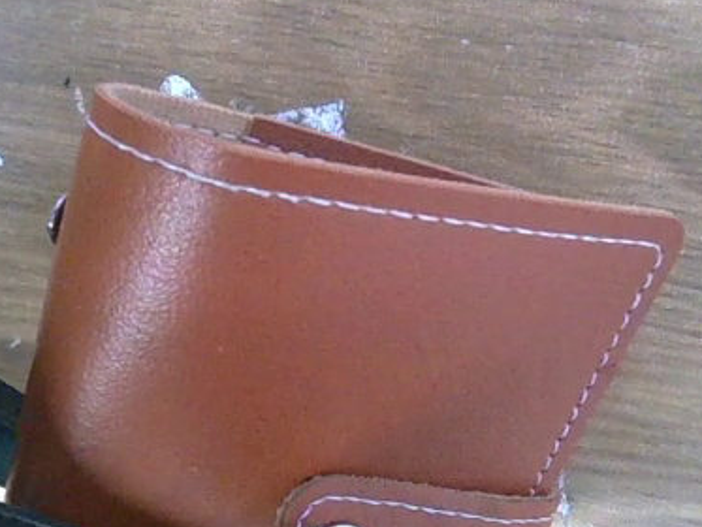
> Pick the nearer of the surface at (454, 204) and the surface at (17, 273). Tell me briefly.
the surface at (454, 204)
